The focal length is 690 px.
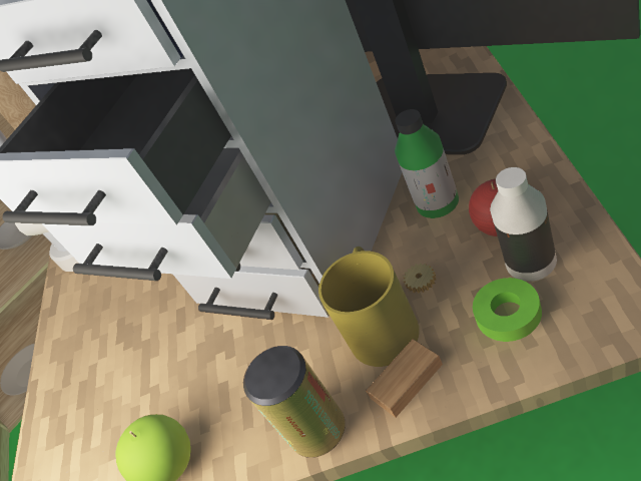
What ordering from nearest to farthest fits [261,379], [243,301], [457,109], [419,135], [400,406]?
1. [261,379]
2. [400,406]
3. [419,135]
4. [243,301]
5. [457,109]

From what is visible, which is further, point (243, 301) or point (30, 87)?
point (243, 301)

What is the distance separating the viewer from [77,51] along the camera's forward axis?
56.2 cm

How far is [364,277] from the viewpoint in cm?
78.6

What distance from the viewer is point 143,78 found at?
798 millimetres

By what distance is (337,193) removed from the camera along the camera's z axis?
81.0 cm

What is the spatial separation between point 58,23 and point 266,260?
324mm

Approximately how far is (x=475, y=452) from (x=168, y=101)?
3.051ft

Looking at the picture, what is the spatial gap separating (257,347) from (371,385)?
0.590ft

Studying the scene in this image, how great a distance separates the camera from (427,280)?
0.820 m

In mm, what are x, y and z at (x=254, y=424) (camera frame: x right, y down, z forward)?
(-74, 209, 786)

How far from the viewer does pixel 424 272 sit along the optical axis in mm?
830

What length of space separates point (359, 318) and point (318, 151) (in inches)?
7.58

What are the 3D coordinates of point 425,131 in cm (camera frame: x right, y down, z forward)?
(12.4, -12.9, 81.9)

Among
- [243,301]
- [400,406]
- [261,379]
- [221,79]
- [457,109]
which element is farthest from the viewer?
[457,109]

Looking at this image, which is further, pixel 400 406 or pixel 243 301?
pixel 243 301

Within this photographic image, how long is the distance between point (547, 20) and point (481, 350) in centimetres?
40.3

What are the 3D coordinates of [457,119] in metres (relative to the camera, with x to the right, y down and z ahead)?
(0.196, -0.173, 0.991)

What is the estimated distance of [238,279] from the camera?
83.9cm

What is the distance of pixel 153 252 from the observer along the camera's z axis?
0.677 meters

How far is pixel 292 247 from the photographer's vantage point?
2.486ft

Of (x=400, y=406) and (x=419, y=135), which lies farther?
(x=419, y=135)

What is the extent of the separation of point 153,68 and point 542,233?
42.4 centimetres
